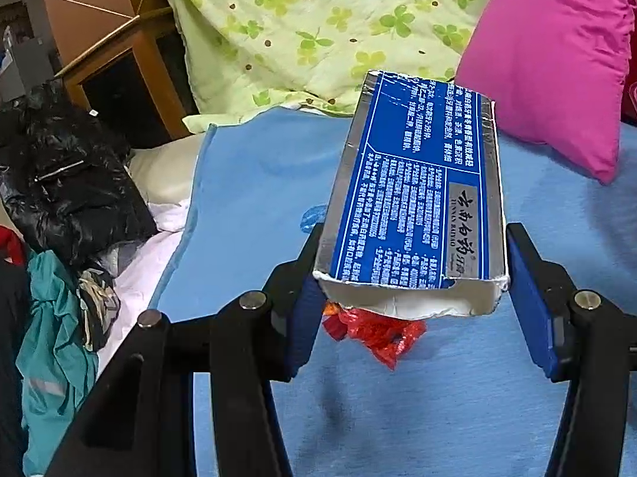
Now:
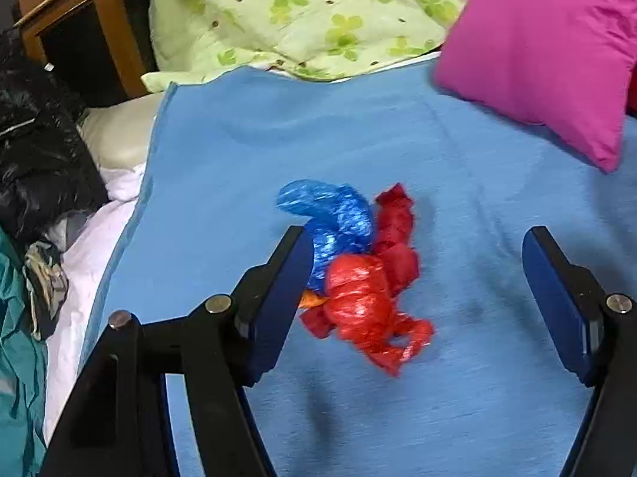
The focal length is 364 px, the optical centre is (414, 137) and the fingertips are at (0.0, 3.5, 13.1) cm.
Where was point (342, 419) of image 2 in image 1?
[350, 407]
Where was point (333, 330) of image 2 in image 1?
[347, 332]
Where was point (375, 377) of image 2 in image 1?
[381, 372]
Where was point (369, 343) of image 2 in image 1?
[375, 341]
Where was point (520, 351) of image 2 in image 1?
[511, 349]
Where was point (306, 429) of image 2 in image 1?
[320, 415]
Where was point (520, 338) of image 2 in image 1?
[511, 338]
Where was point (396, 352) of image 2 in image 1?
[393, 347]
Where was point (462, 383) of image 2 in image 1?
[458, 378]
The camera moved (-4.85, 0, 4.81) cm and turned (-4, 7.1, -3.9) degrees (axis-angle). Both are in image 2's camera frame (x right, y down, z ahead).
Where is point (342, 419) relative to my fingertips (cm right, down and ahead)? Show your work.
In image 1: (350, 407)
Lens distortion: significant, but it mostly cancels in the depth
Without the rotation = (350, 407) rotated by (4, -7.1, 3.9) degrees = (289, 371)
Shift in x = 289 - 342 = -53 px
Pixels from centre = 289 - 414 = -125 px
Depth = (focal length * move right - pixels from centre * move ahead) / shift = (364 * (-4.85) - (-125) * 4.81) / (-53) = (-1765.4 - (-601.25)) / (-53) = -1164.15 / (-53) = 22.0 cm
Right of the camera ≈ -5.8 cm
Down from the camera ≈ 22.4 cm
Offset = (right, down, depth) - fingertips = (-5.8, 22.4, 22.0) - (0.0, 3.5, 13.1) = (-5.8, 18.9, 8.9) cm
Between the fingers? no
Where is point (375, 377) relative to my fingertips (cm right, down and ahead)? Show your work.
In image 1: (381, 372)
Lens distortion: significant, but it mostly cancels in the depth
Without the rotation = (381, 372) rotated by (4, -7.1, 3.9) degrees = (322, 338)
Shift in x = 322 - 375 = -53 px
Pixels from centre = 322 - 414 = -92 px
Depth = (focal length * move right - pixels from centre * move ahead) / shift = (364 * (-4.85) - (-92) * 4.81) / (-53) = (-1765.4 - (-442.52)) / (-53) = -1322.88 / (-53) = 25.0 cm
Right of the camera ≈ -3.2 cm
Down from the camera ≈ 19.7 cm
Offset = (right, down, depth) - fingertips = (-3.2, 19.7, 25.0) - (0.0, 3.5, 13.1) = (-3.2, 16.2, 11.9) cm
Between the fingers? no
